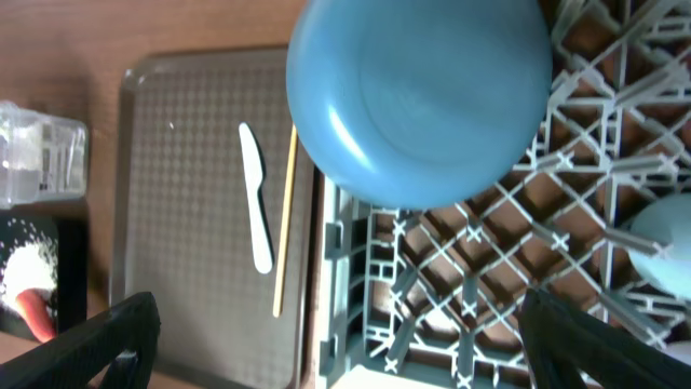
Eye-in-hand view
When the gripper slides sideways to push the light blue cup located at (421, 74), which side of the gripper leads, right or left, from the camera's view?
Options: right | left
right
If the gripper swept sideways toward the light blue cup, which of its sides, right or left, would the gripper reach first, as seen from the camera?
Options: left | right
left
